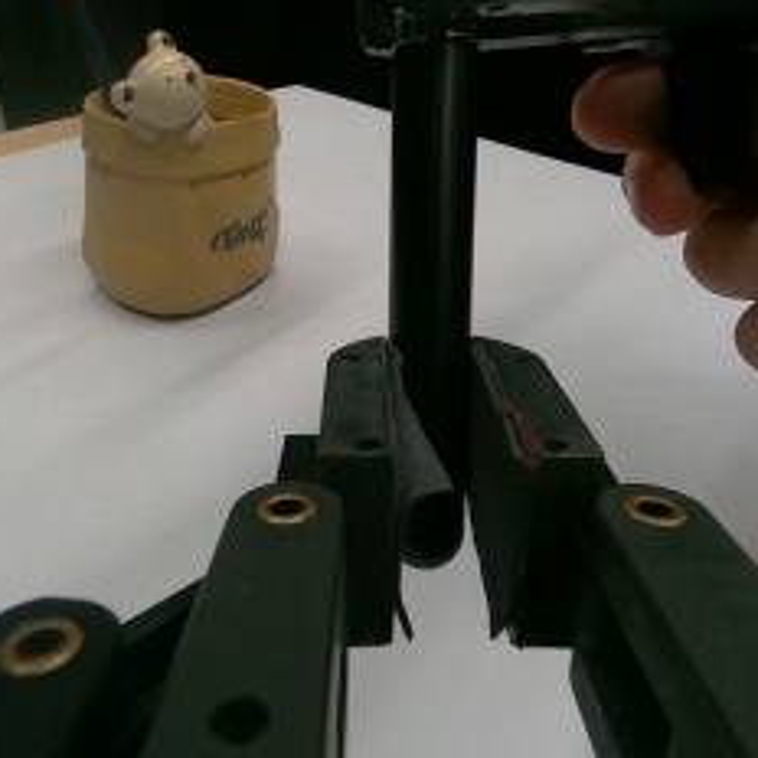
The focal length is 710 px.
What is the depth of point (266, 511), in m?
0.070
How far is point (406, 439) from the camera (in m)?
0.082
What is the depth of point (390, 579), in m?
0.075
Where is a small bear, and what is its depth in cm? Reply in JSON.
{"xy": [158, 96], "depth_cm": 23.6}
